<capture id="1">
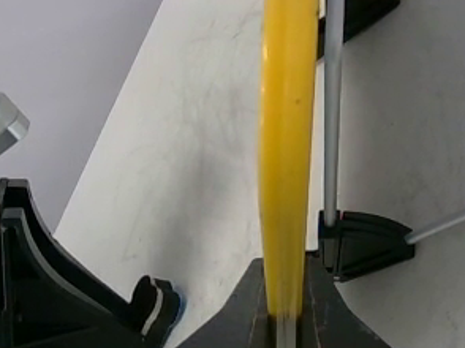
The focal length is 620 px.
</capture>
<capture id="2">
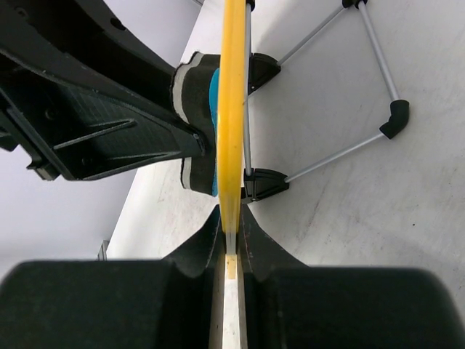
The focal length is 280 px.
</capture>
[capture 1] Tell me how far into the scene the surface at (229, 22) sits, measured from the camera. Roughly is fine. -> approx. 53cm
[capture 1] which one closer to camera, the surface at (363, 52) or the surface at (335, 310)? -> the surface at (335, 310)
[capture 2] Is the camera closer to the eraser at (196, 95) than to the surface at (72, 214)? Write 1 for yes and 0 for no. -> 1
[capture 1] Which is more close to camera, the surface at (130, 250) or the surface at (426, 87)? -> the surface at (426, 87)
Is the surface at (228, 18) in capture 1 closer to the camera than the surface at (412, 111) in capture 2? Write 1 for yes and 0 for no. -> 0
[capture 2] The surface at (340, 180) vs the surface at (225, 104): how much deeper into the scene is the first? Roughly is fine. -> approx. 14cm
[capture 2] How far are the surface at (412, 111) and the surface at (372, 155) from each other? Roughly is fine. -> approx. 4cm
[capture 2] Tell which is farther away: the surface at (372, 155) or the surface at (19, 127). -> the surface at (372, 155)
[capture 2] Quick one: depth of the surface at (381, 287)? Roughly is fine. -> approx. 3cm
